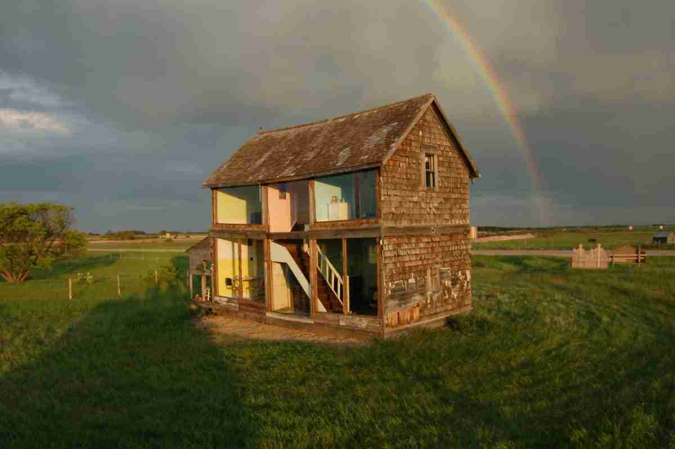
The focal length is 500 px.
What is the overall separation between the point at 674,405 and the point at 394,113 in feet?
40.0

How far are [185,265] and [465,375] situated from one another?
126 ft

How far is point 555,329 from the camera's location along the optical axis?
15305 millimetres

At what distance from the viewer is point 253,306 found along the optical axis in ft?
64.1

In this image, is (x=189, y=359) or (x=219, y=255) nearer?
(x=189, y=359)

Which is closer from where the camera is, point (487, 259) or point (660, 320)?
point (660, 320)

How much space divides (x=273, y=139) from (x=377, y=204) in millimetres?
8014

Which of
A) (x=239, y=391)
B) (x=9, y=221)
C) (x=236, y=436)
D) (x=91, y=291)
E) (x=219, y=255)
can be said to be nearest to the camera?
(x=236, y=436)

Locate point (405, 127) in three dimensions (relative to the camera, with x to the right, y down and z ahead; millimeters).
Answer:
(2159, -3065, 15844)

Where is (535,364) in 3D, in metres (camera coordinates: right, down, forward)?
(4.64, 3.28, 11.77)

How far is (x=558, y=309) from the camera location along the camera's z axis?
18.7 m

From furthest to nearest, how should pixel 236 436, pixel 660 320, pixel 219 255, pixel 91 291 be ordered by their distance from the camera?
pixel 91 291
pixel 219 255
pixel 660 320
pixel 236 436

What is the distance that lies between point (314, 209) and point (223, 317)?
288 inches

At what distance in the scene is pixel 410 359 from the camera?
40.2 ft

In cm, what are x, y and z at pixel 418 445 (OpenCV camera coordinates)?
(120, 328, 744)

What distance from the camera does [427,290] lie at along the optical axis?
55.0 ft

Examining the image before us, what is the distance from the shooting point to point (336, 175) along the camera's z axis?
1633 cm

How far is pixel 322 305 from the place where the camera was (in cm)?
1714

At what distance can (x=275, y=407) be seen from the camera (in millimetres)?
9328

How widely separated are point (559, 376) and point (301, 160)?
10.9 metres

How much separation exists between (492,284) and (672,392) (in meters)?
18.4

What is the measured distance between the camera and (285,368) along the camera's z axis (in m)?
12.1

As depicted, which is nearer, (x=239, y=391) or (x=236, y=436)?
(x=236, y=436)
